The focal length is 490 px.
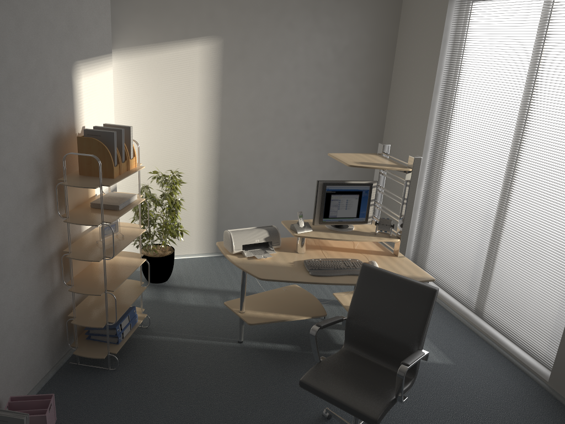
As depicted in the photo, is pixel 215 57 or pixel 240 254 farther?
pixel 215 57

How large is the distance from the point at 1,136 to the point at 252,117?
2.83 meters

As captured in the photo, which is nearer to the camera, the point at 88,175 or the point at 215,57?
the point at 88,175

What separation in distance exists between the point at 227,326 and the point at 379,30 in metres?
3.50

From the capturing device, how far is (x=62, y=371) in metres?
3.46

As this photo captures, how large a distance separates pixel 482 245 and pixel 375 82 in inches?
86.8

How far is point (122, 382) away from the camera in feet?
11.2

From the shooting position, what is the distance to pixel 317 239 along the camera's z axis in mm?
4245

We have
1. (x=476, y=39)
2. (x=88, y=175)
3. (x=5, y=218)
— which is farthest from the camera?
(x=476, y=39)

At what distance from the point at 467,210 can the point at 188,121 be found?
2.84 meters

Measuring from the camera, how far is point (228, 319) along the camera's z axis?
168 inches

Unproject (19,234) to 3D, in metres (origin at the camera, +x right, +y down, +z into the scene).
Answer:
(-1.57, 0.13, 2.92)

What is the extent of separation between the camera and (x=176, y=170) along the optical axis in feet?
15.2

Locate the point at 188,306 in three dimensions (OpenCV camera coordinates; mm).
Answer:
(-847, 857, 4429)

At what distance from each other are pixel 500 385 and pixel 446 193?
186 cm

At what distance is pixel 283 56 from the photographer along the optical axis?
5.05 m

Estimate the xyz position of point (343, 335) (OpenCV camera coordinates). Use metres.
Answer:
(0.52, 1.05, 4.18)

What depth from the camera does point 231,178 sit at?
209 inches

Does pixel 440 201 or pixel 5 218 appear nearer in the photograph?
pixel 5 218

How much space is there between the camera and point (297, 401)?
3.36 meters

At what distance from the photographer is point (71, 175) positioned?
10.6 feet

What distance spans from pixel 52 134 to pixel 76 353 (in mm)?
1530

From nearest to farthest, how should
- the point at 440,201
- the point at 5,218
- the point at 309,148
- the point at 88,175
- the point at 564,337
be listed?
1. the point at 5,218
2. the point at 88,175
3. the point at 564,337
4. the point at 440,201
5. the point at 309,148
